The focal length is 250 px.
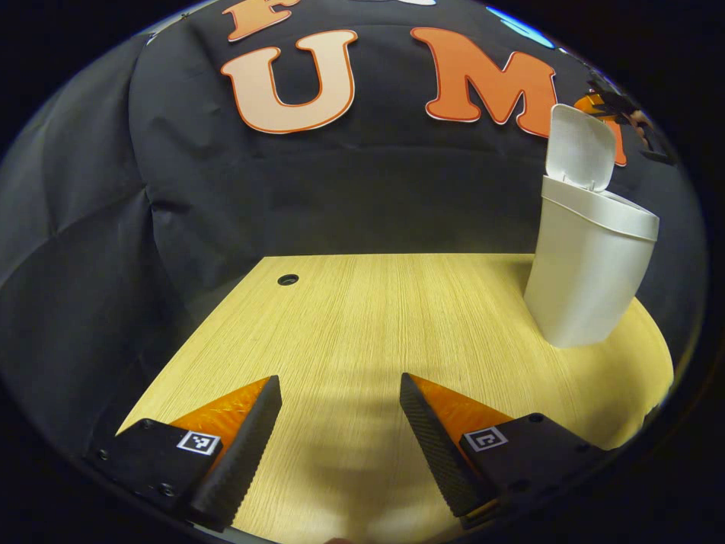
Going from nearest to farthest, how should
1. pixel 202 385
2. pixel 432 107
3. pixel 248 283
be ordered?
pixel 202 385 → pixel 432 107 → pixel 248 283

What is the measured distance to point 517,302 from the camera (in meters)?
0.400

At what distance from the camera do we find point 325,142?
0.406 meters

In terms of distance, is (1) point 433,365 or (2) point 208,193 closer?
(1) point 433,365

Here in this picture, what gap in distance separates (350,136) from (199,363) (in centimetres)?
52.1

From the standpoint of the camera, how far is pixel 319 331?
0.366 meters

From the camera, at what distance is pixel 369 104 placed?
1.163ft

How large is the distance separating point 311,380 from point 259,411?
0.671 feet

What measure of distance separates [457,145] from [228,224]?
1.788 ft

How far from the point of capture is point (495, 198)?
0.466m

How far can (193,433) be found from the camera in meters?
0.058

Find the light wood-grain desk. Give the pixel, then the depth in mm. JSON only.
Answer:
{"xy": [382, 324], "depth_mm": 375}

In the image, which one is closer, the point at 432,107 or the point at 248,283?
the point at 432,107

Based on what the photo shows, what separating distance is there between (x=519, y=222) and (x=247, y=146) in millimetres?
645

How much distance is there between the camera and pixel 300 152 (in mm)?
418

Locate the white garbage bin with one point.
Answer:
(584,276)

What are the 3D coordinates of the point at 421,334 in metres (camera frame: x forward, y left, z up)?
(0.350, -0.091, -0.107)

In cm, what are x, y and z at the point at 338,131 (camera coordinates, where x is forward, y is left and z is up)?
(39.2, 3.8, 30.3)

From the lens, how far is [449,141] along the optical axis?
394 millimetres
